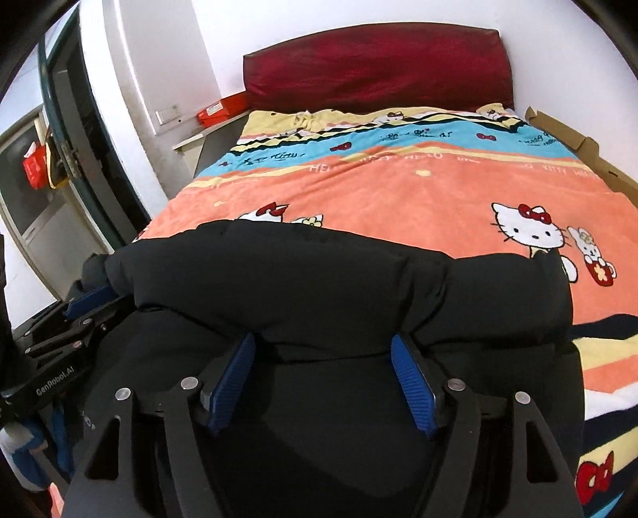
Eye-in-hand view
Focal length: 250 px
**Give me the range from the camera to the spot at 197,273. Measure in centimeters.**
approx. 11.7 cm

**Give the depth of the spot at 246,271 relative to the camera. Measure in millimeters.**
approx. 117 mm

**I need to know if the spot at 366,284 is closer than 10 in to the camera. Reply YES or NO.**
YES

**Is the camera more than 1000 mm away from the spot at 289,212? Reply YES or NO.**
NO

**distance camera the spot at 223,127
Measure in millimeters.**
approx. 1079 mm

